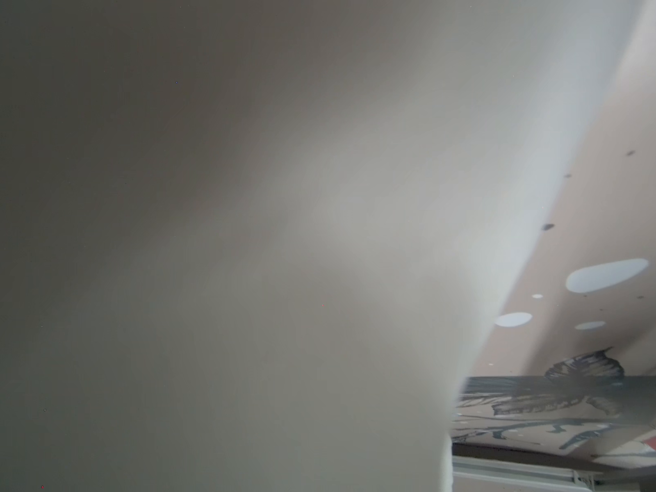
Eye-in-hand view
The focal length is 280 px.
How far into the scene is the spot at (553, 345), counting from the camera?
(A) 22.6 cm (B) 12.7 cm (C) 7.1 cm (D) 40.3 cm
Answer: A
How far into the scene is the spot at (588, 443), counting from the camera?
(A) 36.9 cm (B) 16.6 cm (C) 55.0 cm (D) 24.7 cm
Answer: C
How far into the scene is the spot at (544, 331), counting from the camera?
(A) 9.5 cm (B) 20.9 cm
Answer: B
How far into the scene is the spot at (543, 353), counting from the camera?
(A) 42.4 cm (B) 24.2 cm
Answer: B
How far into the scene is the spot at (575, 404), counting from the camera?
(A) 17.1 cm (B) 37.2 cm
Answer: B
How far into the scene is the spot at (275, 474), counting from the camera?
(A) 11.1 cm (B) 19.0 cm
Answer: A
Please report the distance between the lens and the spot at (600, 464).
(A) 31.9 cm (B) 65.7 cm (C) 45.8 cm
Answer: B
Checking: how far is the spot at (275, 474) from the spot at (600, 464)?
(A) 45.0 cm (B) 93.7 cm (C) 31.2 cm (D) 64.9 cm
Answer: B
